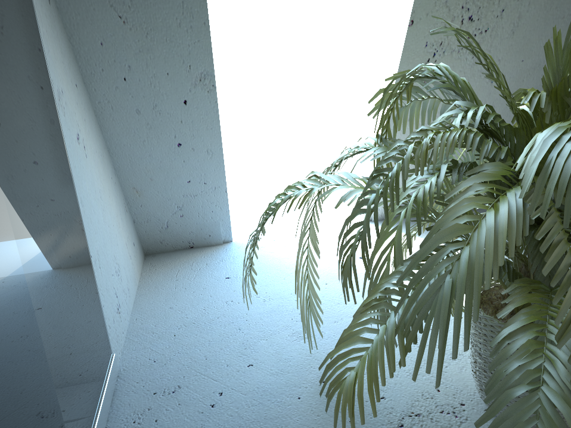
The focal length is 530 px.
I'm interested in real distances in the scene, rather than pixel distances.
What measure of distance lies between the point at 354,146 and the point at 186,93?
800 mm

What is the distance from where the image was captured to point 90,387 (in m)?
1.27

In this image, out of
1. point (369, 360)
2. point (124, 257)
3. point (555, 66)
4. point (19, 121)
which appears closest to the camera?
point (369, 360)

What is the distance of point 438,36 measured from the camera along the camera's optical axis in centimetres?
184

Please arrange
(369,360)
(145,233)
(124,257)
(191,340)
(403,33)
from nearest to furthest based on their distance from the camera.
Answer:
(369,360) → (191,340) → (403,33) → (124,257) → (145,233)

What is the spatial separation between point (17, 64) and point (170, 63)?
680 millimetres

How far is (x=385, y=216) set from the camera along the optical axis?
879mm

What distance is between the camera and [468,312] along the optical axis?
31.0 inches

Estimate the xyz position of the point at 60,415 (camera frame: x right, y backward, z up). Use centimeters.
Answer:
(-44, -103, -39)

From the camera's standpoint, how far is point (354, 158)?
8.70ft

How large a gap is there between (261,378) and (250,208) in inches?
59.9

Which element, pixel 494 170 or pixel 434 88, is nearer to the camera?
pixel 494 170

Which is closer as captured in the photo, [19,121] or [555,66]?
[555,66]

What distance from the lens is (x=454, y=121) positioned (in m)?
0.99

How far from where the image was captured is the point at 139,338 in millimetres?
1749

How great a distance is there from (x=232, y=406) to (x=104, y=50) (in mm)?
1117

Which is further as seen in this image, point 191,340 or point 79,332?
point 191,340

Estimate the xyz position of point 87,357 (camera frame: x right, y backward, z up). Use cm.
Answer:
(-48, -128, -35)

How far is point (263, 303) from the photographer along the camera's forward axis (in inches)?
75.1

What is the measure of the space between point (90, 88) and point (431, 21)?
1159mm

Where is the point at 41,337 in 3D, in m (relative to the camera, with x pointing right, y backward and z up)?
(-0.45, -0.99, -0.23)

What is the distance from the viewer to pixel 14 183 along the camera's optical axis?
38.2 inches

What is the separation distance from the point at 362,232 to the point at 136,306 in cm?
132
